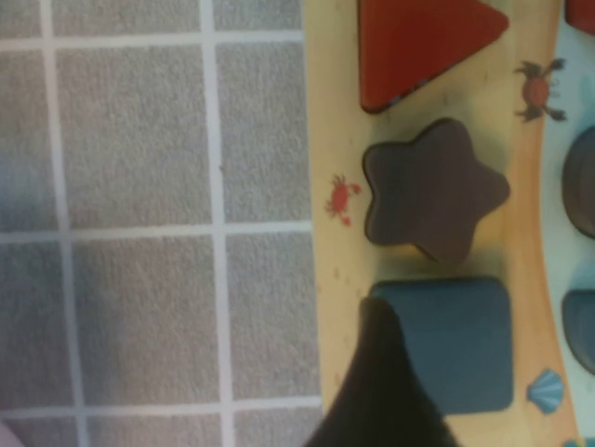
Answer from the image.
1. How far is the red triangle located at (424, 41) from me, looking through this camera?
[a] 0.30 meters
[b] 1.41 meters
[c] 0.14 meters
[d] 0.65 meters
c
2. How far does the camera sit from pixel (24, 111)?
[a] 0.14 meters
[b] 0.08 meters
a
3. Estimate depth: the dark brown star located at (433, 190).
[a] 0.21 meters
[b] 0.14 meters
b
